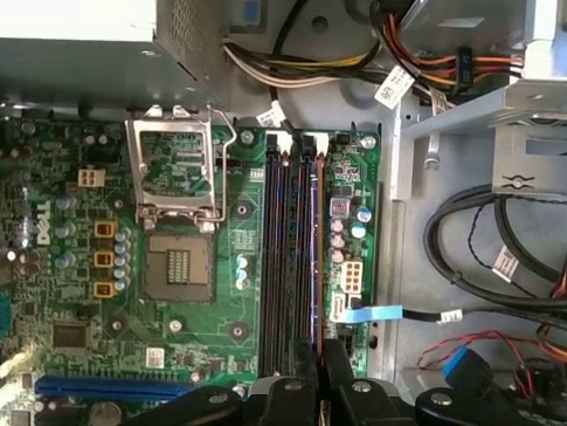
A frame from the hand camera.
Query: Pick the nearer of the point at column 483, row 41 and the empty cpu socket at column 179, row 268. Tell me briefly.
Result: The point at column 483, row 41 is in front.
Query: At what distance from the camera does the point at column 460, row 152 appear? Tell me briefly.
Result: Somewhere near 0.288 metres.
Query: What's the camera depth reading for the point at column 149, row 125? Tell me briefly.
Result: About 0.253 metres from the camera.
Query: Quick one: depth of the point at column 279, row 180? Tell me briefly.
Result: Looks like 0.273 metres.
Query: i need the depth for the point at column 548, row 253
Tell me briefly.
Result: Close to 0.287 metres.
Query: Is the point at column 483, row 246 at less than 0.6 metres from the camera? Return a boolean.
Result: true
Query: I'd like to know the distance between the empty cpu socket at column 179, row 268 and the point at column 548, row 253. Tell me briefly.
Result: I'd say 0.230 metres.
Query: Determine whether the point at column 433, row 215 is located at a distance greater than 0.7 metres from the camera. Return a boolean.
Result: false
